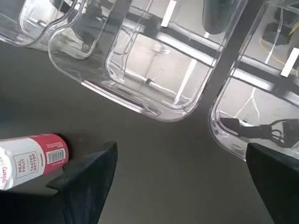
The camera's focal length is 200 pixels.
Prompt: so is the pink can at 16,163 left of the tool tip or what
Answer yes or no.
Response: yes

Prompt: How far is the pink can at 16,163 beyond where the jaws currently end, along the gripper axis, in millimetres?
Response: approximately 93 mm

